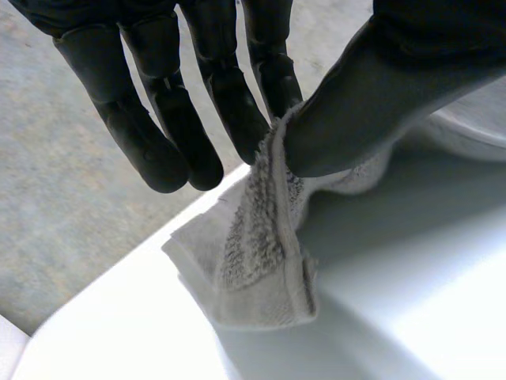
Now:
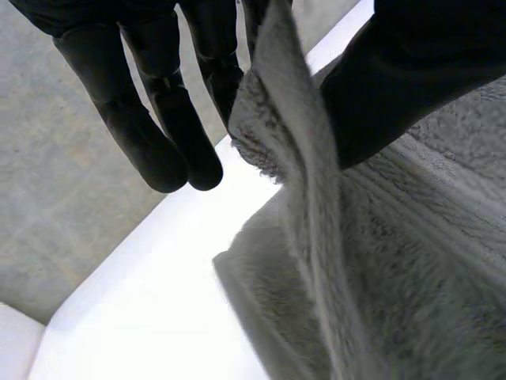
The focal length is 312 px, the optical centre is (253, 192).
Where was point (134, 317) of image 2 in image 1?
[119, 343]
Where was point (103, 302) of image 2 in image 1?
[91, 322]
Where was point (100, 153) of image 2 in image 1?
[109, 178]
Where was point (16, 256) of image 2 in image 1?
[16, 265]
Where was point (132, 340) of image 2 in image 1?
[115, 365]
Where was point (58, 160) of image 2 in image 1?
[69, 181]
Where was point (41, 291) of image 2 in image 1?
[32, 302]
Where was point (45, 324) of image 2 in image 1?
[30, 335]
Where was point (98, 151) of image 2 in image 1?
[107, 177]
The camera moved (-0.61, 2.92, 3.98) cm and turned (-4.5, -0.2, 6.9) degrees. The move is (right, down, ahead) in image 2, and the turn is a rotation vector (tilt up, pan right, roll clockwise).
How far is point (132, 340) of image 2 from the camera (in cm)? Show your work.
Same point in image 1: (115, 365)
Lens distortion: small
Without the rotation = (115, 365) rotated by (4.5, 0.2, -6.9) degrees = (141, 348)
Disparity in x = 141 - 132 = 9 px, too small to triangulate
Depth by eye ≈ 28.9 cm
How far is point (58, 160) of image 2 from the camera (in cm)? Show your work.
Same point in image 1: (69, 181)
Lens distortion: small
Without the rotation = (69, 181) rotated by (4.5, 0.2, -6.9) degrees = (68, 179)
Disparity in y = 179 - 160 = 19 px
Pixels from centre = 179 - 192 = -13 px
Depth = (focal length × move down - pixels from centre × move ahead) / disparity = (312 × 2.92 - (-13) × 3.98) / 19 = (911.04 - (-51.74)) / 19 = 962.78 / 19 = 50.7 cm
